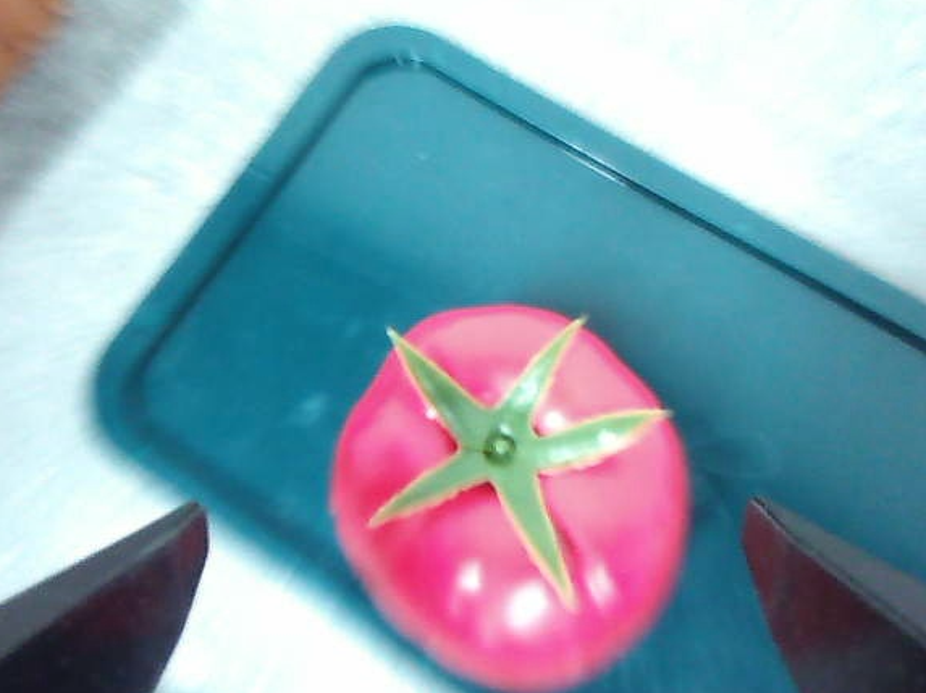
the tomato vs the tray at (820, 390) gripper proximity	tomato
